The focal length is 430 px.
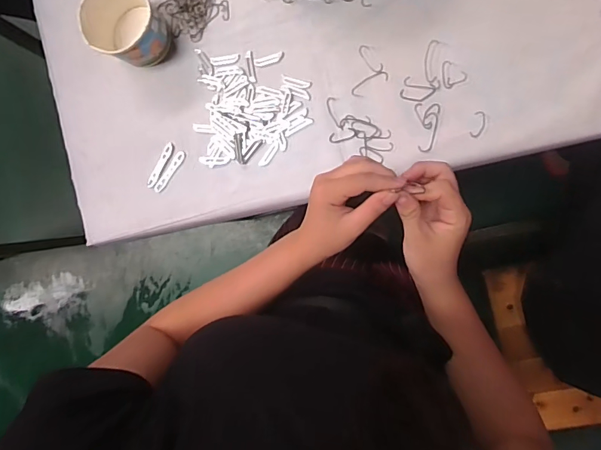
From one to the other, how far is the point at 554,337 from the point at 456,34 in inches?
17.32

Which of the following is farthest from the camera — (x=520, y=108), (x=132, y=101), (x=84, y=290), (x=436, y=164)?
(x=84, y=290)

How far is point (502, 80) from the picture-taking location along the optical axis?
52.8 cm

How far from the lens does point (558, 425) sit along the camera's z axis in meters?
0.715

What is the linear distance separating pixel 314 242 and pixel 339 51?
0.953 feet

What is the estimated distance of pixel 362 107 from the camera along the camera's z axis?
1.824 feet

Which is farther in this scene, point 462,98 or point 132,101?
point 132,101

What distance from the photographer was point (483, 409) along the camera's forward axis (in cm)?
40.8

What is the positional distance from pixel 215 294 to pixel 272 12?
38.1cm

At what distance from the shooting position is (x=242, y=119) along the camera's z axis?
576 mm

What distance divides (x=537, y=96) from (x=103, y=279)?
57.07 inches

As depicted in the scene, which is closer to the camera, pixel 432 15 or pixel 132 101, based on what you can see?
pixel 432 15

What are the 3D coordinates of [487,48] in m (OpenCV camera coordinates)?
(0.231, -0.219, 0.531)

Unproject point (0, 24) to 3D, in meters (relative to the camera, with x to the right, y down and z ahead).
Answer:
(-0.762, -0.509, 1.092)

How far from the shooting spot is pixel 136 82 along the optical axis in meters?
0.599

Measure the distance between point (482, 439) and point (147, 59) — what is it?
0.581 metres

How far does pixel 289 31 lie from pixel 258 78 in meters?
0.073

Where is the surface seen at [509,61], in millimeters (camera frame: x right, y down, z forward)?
(256, -201, 527)

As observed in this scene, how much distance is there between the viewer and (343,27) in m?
0.554

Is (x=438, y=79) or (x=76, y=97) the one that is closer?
(x=438, y=79)

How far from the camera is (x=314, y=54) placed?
1.849ft

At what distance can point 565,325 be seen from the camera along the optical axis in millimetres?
591

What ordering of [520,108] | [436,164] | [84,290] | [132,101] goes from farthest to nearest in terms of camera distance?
1. [84,290]
2. [132,101]
3. [520,108]
4. [436,164]
